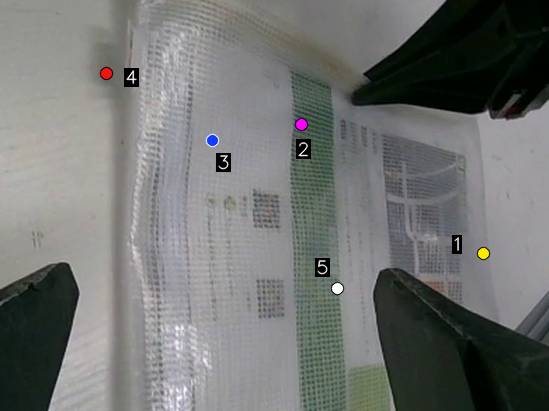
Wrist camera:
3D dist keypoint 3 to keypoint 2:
6.8 cm
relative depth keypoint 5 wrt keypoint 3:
5.1 cm
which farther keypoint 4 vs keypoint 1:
Keypoint 1
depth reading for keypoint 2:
31.8 cm
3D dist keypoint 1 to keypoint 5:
19.0 cm
